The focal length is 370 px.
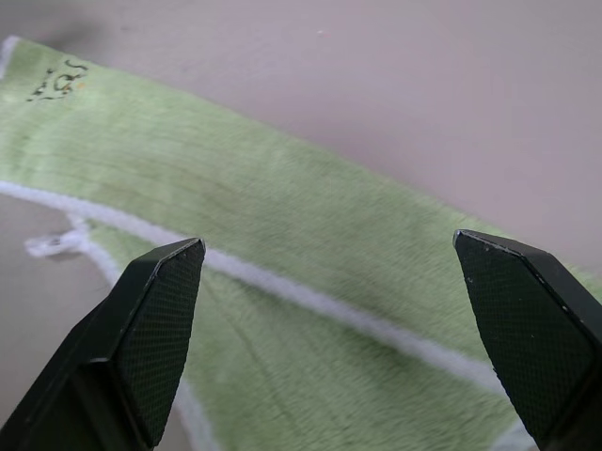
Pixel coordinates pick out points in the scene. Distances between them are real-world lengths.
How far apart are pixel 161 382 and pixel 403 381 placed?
100 millimetres

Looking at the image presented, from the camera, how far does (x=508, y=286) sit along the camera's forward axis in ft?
0.255

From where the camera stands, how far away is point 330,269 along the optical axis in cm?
16.7

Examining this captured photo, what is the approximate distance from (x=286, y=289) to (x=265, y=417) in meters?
0.052

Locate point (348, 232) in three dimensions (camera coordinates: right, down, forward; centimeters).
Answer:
(2.5, 0.3, 17.7)

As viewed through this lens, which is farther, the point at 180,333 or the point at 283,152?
the point at 283,152

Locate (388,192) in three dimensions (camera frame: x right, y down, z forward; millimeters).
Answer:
(47, -17, 191)

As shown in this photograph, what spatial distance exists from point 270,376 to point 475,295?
0.090 metres

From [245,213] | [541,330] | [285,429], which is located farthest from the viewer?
[245,213]

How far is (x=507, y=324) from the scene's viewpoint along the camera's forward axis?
78mm

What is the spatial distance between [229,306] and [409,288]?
7.9 centimetres

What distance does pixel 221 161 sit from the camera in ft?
0.713

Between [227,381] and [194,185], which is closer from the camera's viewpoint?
[227,381]

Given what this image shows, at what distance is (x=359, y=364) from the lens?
0.145 metres

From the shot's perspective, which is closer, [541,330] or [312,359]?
[541,330]

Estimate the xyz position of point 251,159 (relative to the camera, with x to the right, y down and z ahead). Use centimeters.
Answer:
(-2.5, -3.8, 21.4)

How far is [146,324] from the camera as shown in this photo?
0.216 ft

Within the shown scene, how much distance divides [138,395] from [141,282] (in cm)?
2.0

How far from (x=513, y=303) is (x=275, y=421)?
0.333ft

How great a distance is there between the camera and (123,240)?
0.196 m

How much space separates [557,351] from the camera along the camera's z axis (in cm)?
6.4

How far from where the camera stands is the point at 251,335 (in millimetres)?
159

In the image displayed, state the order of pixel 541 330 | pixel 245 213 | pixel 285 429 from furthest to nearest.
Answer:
pixel 245 213 → pixel 285 429 → pixel 541 330
